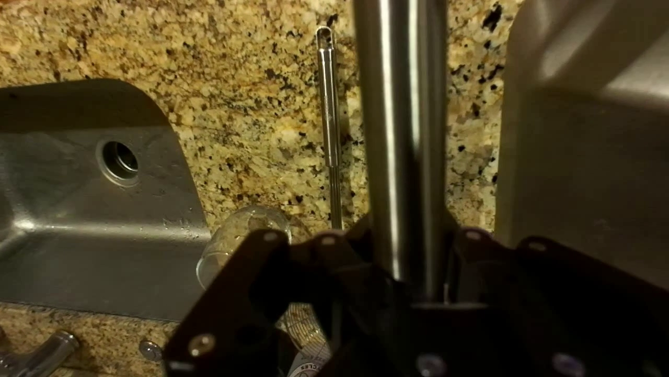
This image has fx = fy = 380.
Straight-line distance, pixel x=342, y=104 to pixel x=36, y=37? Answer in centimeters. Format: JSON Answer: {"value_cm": 38.1}
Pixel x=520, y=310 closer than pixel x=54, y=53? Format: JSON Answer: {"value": true}
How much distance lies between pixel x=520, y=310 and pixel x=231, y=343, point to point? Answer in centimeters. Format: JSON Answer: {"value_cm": 6.4}
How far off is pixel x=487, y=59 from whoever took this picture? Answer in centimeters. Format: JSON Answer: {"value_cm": 34.4}
